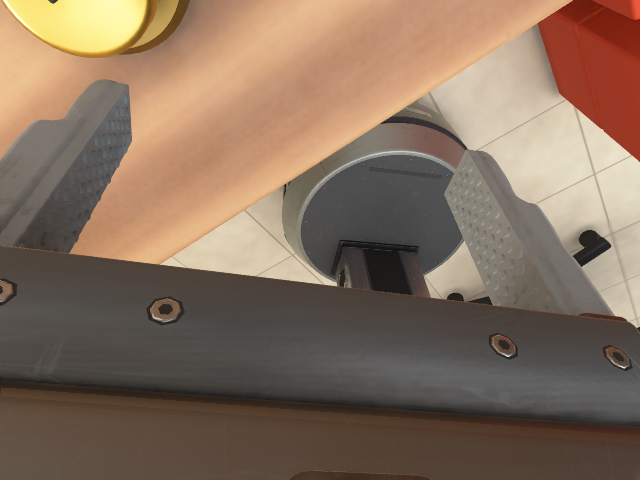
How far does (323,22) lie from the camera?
224mm

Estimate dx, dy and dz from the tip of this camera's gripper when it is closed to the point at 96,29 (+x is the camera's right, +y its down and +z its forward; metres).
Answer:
(-0.085, -0.053, 0.029)

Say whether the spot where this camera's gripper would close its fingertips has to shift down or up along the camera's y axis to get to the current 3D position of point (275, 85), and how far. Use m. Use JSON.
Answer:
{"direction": "up", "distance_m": 0.053}

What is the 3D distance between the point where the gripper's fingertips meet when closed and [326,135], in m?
0.12

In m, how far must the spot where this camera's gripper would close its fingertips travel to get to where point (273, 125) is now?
0.12

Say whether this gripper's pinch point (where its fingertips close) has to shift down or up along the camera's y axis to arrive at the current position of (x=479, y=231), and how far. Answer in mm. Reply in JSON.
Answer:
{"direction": "down", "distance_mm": 30}

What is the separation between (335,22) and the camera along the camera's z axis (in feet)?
0.74

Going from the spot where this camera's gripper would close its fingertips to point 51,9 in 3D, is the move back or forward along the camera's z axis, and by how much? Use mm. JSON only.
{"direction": "forward", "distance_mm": 23}

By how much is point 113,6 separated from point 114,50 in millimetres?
17

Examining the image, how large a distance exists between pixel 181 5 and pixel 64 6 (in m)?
0.05

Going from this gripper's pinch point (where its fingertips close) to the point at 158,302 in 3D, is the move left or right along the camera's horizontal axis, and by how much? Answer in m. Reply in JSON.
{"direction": "left", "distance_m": 0.016}

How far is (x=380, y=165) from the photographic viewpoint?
3.442 feet

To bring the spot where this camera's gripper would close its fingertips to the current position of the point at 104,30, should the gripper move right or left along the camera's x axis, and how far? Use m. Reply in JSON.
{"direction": "left", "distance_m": 0.082}

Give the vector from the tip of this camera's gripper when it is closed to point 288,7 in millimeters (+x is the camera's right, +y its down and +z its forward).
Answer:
(-10, -83, 69)

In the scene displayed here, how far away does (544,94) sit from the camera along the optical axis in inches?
48.79

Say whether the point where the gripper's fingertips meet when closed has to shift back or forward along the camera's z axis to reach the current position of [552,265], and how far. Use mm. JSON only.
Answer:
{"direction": "back", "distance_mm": 40}

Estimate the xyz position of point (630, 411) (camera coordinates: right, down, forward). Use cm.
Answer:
(4.5, 2.5, 6.4)

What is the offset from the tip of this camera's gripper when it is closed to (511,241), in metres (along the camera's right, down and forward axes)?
(0.058, 0.033, -0.029)

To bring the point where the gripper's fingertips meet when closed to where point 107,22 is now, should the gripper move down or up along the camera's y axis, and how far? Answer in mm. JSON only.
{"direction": "up", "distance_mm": 55}
